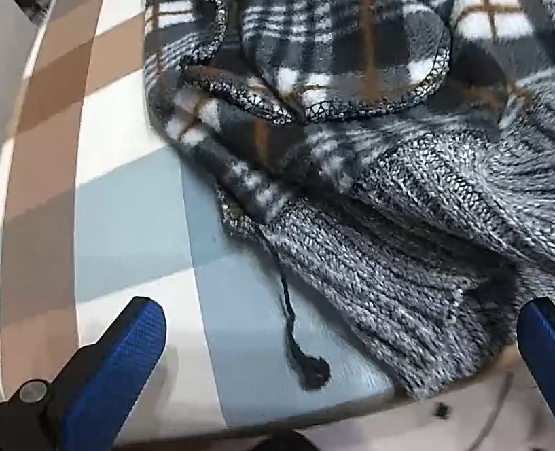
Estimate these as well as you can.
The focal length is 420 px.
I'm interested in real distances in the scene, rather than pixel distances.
Determine the distance from the point at column 83, row 416 to the point at column 462, row 79. Tell me briefly.

~17.6cm

From this vantage point, how far off is the point at column 462, row 79? Tell me briefly.

15.7cm, roughly.

quick q: the point at column 83, row 416 under 4.6cm from the cam?

no

Which is nearer to us in this shot, the point at column 217, row 80 or the point at column 520, row 121? Tell me briefly.

The point at column 520, row 121 sits closer.

What depth would a depth sensor at the camera report for the point at column 323, row 6? Tell me briefly.

18.7cm or so.

Find the depth of the point at column 469, row 38. Tell me briefly.

Depth: 15.6cm.

Guess how far the point at column 423, row 85 is from the lens. Tell me briefly.

15.7cm or so.

